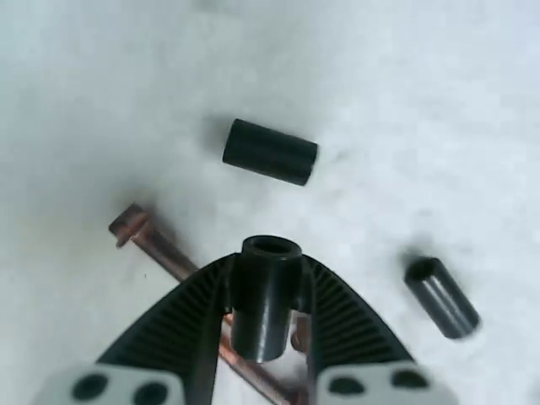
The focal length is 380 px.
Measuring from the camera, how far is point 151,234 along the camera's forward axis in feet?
0.50

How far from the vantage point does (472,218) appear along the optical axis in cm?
16.2

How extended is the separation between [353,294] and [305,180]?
54 millimetres

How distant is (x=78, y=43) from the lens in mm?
144

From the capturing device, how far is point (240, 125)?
0.14 m

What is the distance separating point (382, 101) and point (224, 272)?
9.0cm

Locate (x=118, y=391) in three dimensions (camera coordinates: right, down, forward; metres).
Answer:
(-0.030, 0.036, 0.072)

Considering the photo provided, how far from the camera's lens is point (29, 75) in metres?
0.15

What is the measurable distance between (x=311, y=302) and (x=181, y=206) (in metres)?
0.08

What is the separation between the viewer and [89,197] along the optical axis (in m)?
0.16

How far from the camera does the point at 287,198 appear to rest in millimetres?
160

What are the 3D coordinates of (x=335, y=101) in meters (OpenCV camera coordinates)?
(0.022, -0.040, 0.150)

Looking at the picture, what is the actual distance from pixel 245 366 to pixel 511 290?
12.4cm

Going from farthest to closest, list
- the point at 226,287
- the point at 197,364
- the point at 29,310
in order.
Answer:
the point at 29,310 → the point at 226,287 → the point at 197,364

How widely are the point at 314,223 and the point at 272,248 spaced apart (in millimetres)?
42

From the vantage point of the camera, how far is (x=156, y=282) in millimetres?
169

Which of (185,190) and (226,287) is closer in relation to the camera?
(226,287)

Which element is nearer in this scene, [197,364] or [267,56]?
[197,364]

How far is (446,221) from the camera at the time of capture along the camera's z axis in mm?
163

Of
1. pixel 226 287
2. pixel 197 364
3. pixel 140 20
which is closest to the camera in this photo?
pixel 197 364

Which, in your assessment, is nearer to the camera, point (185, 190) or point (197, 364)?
point (197, 364)

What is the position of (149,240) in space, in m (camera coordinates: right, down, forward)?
(-0.052, 0.015, 0.153)

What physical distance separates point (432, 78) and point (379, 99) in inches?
0.84
